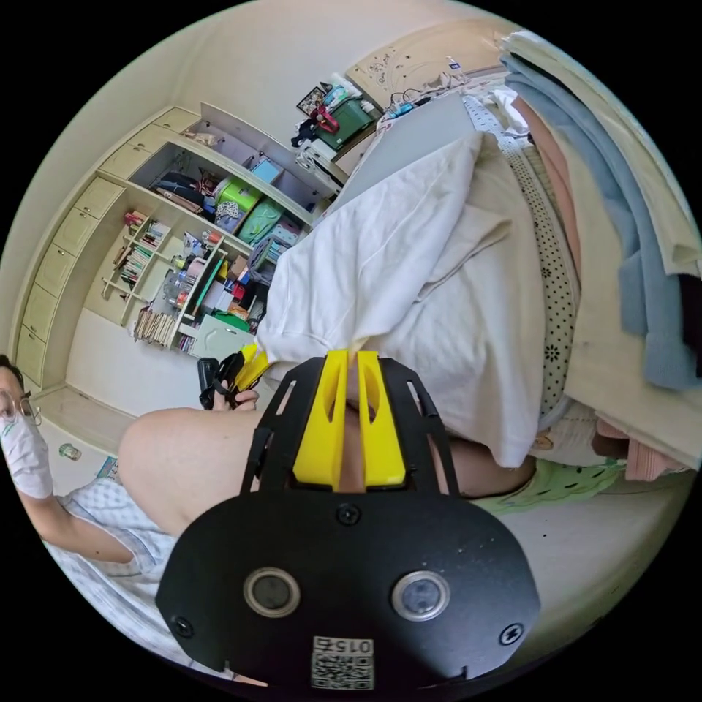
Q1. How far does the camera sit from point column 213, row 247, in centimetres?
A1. About 207.0 cm.

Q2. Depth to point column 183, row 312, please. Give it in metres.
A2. Roughly 1.853 m.

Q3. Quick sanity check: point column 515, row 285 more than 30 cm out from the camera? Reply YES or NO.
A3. NO

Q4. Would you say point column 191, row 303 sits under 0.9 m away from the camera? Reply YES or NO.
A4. NO

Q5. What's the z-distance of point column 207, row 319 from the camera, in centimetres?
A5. I'd say 206.9 cm.

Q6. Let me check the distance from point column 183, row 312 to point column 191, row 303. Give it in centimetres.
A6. approx 19.8 cm

